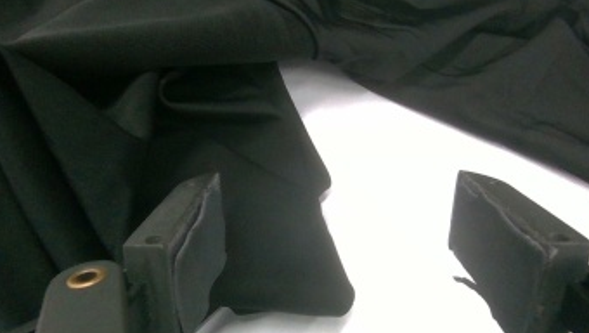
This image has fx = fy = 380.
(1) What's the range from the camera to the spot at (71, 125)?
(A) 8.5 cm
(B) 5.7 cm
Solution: A
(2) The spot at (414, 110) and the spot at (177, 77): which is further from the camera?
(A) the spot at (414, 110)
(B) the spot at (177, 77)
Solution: A
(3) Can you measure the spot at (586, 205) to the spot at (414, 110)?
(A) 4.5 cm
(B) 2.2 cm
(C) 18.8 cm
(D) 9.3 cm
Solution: D
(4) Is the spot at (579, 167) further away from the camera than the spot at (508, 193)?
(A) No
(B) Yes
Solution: B
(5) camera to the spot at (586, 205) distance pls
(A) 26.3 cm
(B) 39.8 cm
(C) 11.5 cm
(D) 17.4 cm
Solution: D
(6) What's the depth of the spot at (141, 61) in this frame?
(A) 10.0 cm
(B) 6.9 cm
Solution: A
